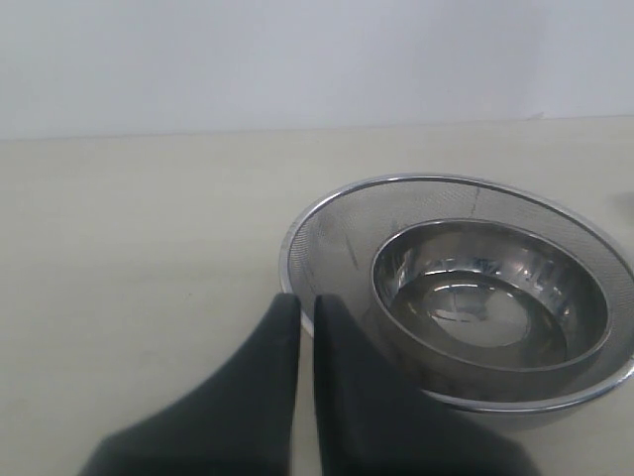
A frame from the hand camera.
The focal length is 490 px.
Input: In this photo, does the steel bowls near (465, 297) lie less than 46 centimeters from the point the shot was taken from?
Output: yes
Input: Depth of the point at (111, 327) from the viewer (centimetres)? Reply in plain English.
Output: It's roughly 37.2 centimeters from the lens.
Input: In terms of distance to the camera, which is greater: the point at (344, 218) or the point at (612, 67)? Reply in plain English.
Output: My answer is the point at (612, 67).
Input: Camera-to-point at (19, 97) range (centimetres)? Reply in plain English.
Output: Its depth is about 64.3 centimeters.
